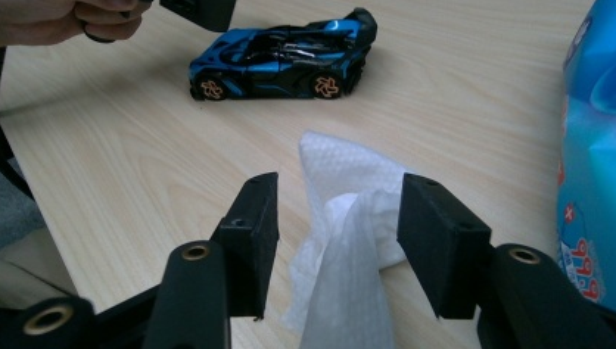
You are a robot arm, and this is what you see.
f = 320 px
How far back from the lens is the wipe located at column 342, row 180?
~0.127 m
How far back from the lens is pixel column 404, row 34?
~0.265 m
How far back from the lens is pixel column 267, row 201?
~0.085 m
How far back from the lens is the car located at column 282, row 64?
~0.220 m
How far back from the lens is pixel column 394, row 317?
~0.131 m
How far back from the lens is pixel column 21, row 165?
~0.239 m
